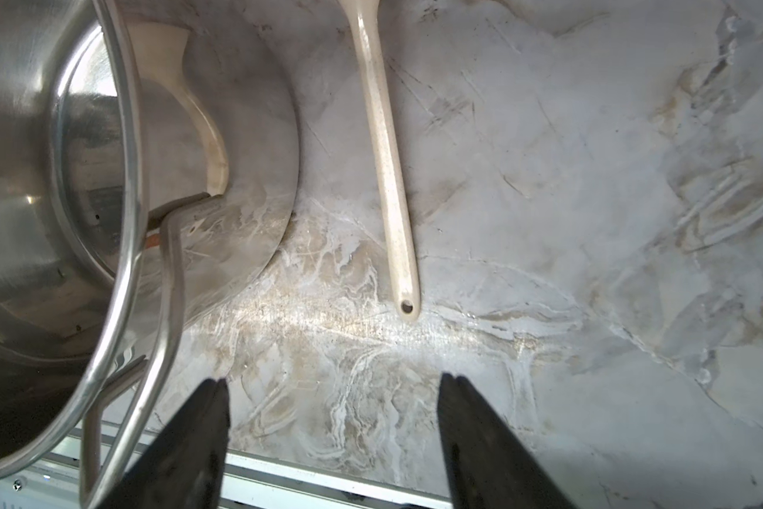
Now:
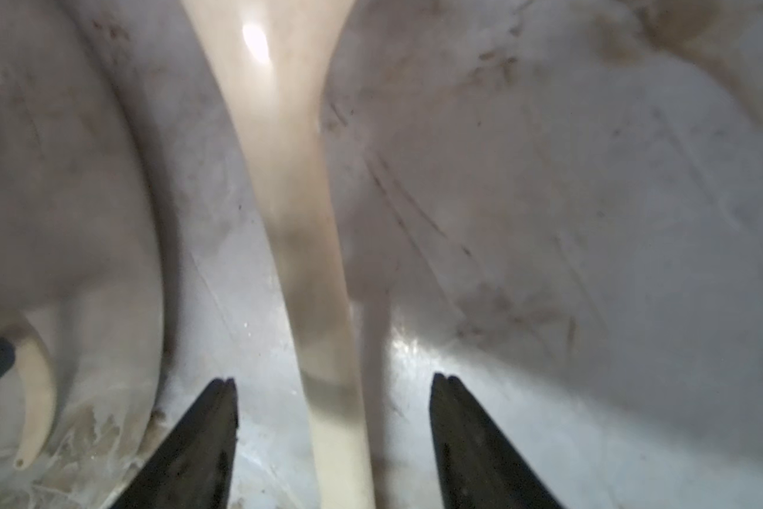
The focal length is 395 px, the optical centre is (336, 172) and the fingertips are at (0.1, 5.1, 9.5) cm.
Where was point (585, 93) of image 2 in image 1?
[462, 17]
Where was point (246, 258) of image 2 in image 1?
[335, 116]
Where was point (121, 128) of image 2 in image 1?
[273, 67]
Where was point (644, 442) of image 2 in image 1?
[506, 142]
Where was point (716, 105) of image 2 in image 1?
[504, 13]
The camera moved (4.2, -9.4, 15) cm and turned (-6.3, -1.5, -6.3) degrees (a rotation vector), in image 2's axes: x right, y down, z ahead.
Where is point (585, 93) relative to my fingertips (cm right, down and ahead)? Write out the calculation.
Match in image 1: (462, 17)
Lens distortion: small, but non-square pixels can throw off triangulation
Estimated depth ≈ 9.0 cm
Right of the camera = (x − centre x) × depth / focal length = (585 − 336) × 9.0 / 395 = 5.7 cm
Down from the camera = (y − centre y) × depth / focal length = (93 − 172) × 9.0 / 395 = -1.8 cm
From the fingertips = (right, down, depth) − fingertips = (5.7, -1.8, 9.0) − (0.1, 5.1, 9.5) = (5.6, -6.9, -0.5) cm
Would the fingertips close on that exact spot? no
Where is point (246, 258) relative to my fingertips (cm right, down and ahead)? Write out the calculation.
Match in image 1: (335, 116)
Lens distortion: small
Without the rotation = (335, 116) rotated by (6.3, 1.5, 6.3) degrees = (354, 72)
Disparity in y = 72 − 258 = -186 px
Pixels from centre = 72 − 172 = -100 px
Depth = (focal length × move down − pixels from centre × move ahead) / disparity = (395 × (-9.4) − (-100) × 15) / (-186) = (-3713 − (-1500)) / (-186) = -2213 / (-186) = 11.9 cm
Right of the camera ≈ -2.7 cm
Down from the camera ≈ 2.4 cm
From the fingertips = (right, down, depth) − fingertips = (-2.7, 2.4, 11.9) − (0.1, 5.1, 9.5) = (-2.8, -2.7, 2.4) cm
Would the fingertips close on that exact spot? no
